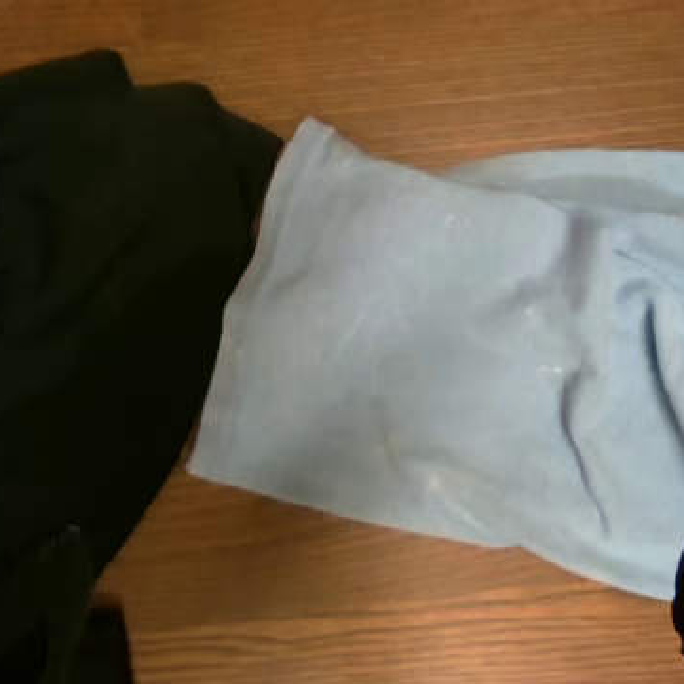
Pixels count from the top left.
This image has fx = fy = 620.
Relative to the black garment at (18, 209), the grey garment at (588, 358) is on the right in the image.
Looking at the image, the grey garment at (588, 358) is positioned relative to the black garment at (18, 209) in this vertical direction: down.
